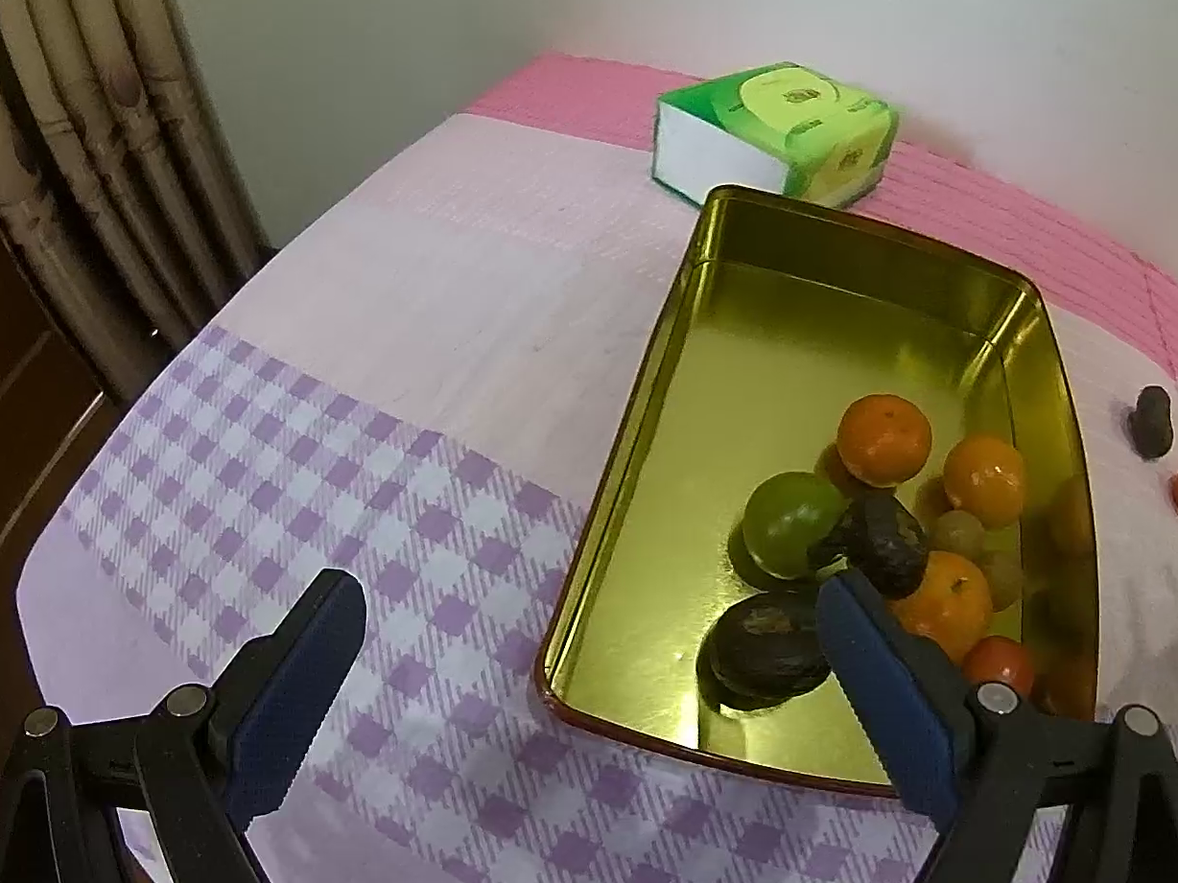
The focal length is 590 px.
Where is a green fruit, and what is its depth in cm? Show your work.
Location: (789, 513)
Edges: (764, 569), (811, 472)
Size in the image = sqrt((811 - 764)**2 + (569 - 472)**2) = 108 px
Actual size ~ 3.6 cm
Depth = focal length * actual size / size in the image = 590 * 3.6 / 108 = 19.7 cm
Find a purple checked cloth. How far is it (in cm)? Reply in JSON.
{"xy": [246, 478], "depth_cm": 22.6}
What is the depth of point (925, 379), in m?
0.254
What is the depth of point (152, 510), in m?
0.215
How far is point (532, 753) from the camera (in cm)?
16.6
